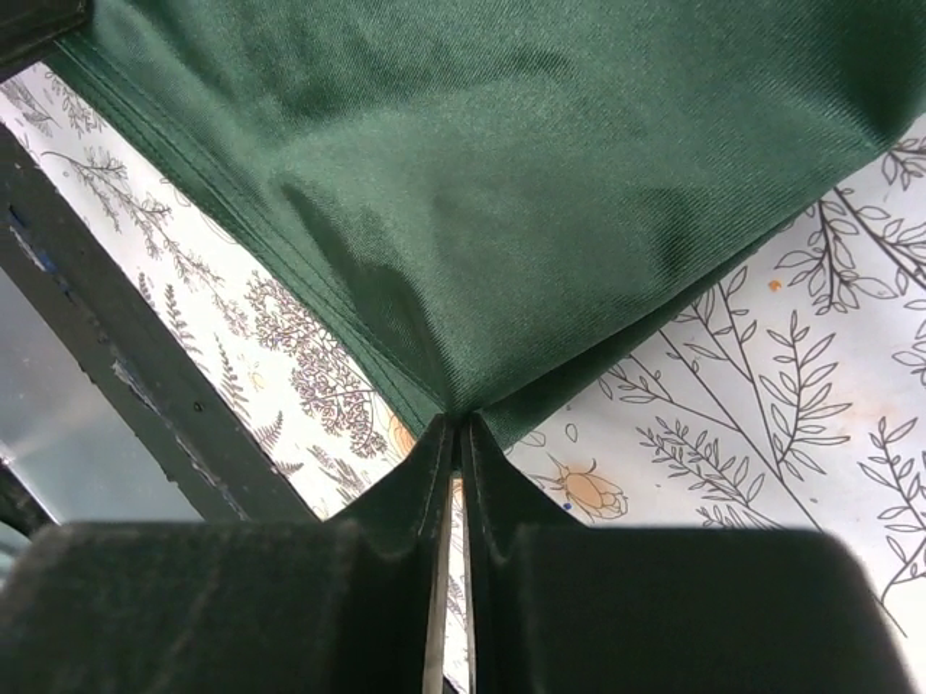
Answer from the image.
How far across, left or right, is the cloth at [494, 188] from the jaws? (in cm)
right 0.8
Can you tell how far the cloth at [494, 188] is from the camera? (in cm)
13.2
